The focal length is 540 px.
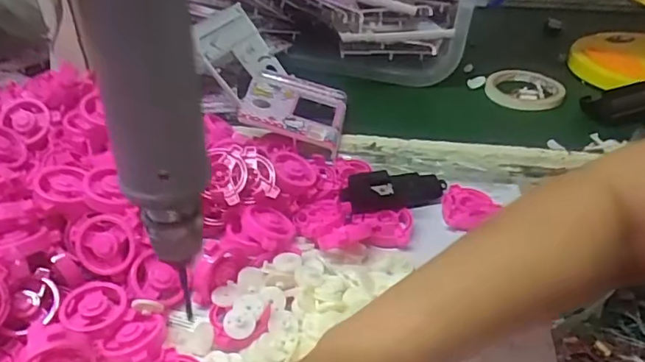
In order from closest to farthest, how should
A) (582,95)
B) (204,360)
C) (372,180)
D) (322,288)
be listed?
1. (204,360)
2. (322,288)
3. (372,180)
4. (582,95)

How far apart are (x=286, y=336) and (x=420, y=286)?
0.14 m

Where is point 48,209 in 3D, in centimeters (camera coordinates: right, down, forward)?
(-21.9, 2.3, 42.8)

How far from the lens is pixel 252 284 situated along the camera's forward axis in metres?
0.42

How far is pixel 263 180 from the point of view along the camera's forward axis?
19.31 inches

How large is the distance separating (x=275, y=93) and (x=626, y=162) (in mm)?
391

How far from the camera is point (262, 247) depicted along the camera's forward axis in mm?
458

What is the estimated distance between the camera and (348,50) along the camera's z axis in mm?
772

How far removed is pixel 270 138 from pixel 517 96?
1.155 feet

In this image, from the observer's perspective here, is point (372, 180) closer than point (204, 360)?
No

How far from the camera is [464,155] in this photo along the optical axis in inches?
22.81

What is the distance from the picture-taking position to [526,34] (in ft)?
3.13

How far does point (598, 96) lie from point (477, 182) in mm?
256

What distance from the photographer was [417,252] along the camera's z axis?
486 mm

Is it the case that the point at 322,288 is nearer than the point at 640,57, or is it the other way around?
the point at 322,288

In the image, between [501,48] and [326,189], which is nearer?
[326,189]

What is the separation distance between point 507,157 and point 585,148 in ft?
0.31

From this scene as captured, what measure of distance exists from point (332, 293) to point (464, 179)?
0.725 feet

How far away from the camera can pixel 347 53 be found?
77.8 cm

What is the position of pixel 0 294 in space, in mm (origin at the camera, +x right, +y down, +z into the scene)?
(-227, 80, 379)

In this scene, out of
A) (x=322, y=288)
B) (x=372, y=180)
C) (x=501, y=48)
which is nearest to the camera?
(x=322, y=288)

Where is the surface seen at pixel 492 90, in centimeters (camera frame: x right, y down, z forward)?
(23.1, -12.2, 72.8)

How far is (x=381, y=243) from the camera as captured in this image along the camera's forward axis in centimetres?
48.5
